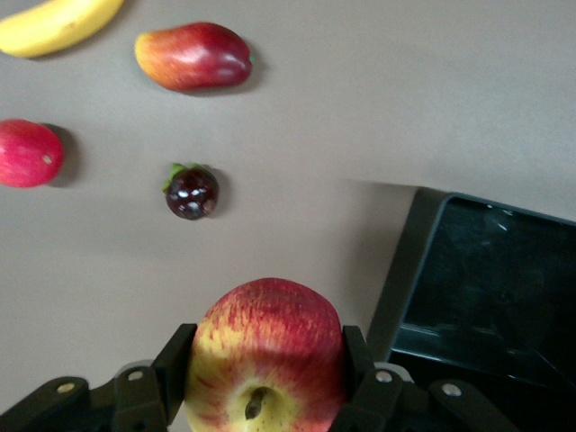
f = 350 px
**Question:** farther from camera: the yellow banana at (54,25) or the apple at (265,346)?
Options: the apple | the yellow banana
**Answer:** the yellow banana

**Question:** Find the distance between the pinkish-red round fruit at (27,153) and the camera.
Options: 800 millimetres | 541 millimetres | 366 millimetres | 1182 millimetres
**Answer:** 366 millimetres

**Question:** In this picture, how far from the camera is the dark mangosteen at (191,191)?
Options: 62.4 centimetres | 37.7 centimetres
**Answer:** 37.7 centimetres

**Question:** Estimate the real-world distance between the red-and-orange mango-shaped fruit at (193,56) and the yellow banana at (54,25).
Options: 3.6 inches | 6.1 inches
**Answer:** 6.1 inches

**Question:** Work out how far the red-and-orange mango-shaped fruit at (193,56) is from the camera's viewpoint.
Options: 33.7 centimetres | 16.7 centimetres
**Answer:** 33.7 centimetres

